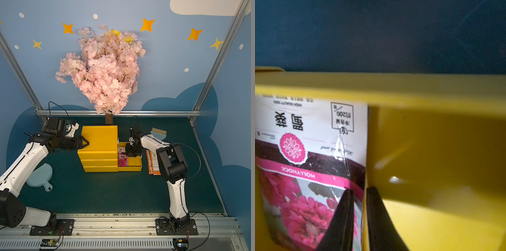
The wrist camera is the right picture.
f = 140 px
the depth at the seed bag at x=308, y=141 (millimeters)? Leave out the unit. 82
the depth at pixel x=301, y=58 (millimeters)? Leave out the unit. 90
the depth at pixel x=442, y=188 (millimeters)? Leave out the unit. 91
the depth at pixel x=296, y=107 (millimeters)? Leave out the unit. 75
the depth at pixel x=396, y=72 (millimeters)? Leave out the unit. 79
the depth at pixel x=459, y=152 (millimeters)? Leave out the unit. 83
